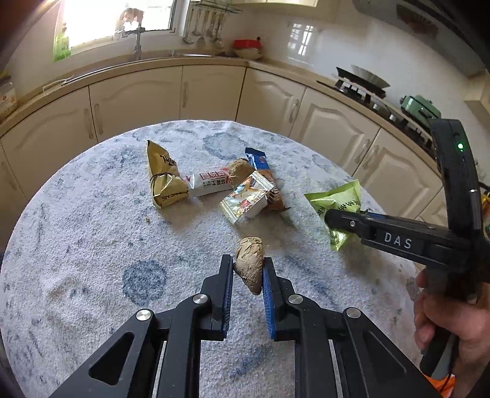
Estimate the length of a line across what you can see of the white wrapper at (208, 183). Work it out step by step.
Real size ≈ 2.4 cm
Edge pixels: (206, 172), (211, 193)
Apparent size = √((211 - 206)² + (193 - 172)²) = 22 px
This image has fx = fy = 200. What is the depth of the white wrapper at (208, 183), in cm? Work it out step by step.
Distance from the camera = focal length · real size / apparent size = 200 · 2.4 / 22 = 21.8 cm
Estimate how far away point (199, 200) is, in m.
0.207
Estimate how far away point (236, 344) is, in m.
0.119
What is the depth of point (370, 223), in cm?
12.5
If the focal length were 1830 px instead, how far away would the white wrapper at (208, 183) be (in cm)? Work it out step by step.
Distance from the camera = focal length · real size / apparent size = 1830 · 2.4 / 22 = 199.6 cm
